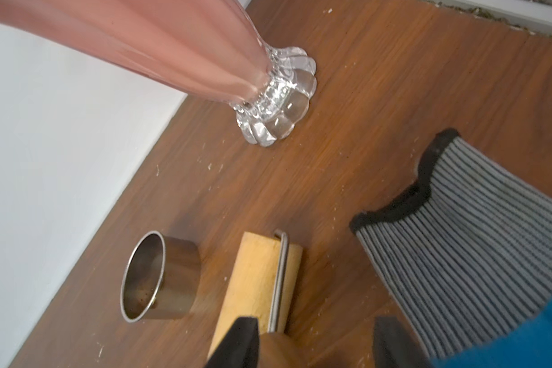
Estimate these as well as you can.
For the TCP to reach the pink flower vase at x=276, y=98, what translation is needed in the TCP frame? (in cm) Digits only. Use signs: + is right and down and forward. [-2.3, -2.1, 18.4]
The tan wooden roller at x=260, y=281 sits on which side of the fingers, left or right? left
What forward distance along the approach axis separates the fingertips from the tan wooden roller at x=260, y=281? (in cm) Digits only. 7.2
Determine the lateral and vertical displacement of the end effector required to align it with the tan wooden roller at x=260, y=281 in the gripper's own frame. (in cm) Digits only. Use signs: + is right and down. [-2.6, 5.4]
